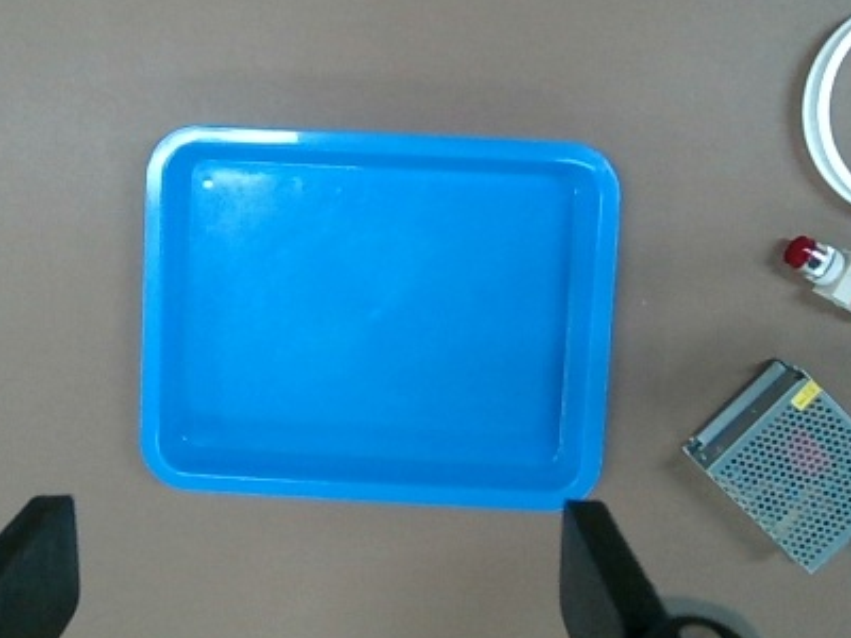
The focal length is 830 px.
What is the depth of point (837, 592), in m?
0.62
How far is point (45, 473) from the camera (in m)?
0.63
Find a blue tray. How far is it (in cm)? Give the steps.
Position in the image: (375, 320)
Edges: (145, 306), (608, 328)
Span in the image = sqrt((608 - 145)^2 + (328 - 306)^2) = 464 px
Real span: about 33.2 cm
Depth = focal length * real span / span in the image = 830 * 33.2 / 464 = 59.4 cm
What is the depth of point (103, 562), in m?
0.63
